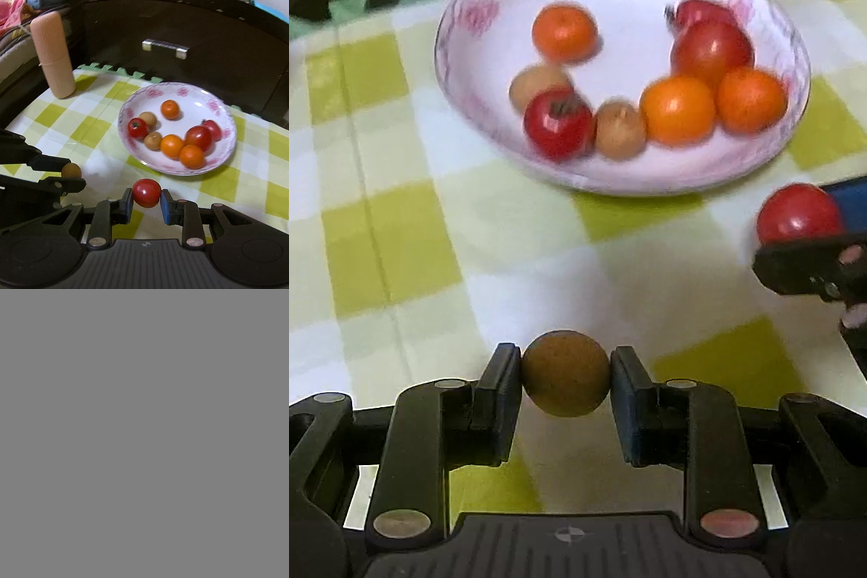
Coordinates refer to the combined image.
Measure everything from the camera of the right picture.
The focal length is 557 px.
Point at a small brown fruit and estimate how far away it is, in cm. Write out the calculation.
Position in the image: (566, 373)
Edge pixels: (565, 330), (565, 417)
Apparent span = 417 − 330 = 87 px
True span ≈ 2.4 cm
Depth = focal length × true span ÷ apparent span = 557 × 2.4 ÷ 87 = 15.4 cm
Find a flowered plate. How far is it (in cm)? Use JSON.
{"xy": [630, 19], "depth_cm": 29.8}
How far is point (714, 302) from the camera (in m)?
0.223
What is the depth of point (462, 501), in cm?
17.9
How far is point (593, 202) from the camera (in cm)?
24.6
